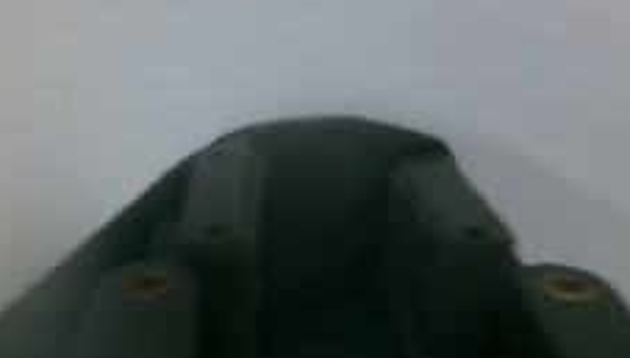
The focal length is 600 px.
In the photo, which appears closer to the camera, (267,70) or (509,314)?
(509,314)

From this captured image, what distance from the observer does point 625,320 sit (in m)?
0.07

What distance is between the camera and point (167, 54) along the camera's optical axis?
15.1 cm

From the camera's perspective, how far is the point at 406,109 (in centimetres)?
13.7

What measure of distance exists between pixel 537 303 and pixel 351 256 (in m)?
0.04

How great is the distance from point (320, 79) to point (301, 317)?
0.06 meters

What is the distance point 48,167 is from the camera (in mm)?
141

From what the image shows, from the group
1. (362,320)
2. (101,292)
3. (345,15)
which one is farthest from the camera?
(345,15)

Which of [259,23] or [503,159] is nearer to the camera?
[503,159]

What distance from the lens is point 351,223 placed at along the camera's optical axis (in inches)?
4.21

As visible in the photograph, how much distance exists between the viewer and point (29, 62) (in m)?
0.15

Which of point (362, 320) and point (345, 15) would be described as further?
point (345, 15)

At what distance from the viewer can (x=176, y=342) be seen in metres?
0.06

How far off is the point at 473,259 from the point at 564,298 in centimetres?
1.1

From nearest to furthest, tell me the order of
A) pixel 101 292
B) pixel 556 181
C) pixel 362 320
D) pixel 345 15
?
pixel 101 292 → pixel 362 320 → pixel 556 181 → pixel 345 15

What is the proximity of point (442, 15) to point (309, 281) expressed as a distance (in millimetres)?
79

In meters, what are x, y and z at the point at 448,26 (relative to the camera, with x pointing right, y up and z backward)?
(0.031, 0.036, -0.145)

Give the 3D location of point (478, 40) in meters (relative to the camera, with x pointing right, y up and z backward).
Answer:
(0.038, 0.032, -0.143)

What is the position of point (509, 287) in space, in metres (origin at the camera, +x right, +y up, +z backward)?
(0.023, -0.013, -0.076)

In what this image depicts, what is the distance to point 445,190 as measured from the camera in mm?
91

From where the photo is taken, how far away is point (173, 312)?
0.213 ft

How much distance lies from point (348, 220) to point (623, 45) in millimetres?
79
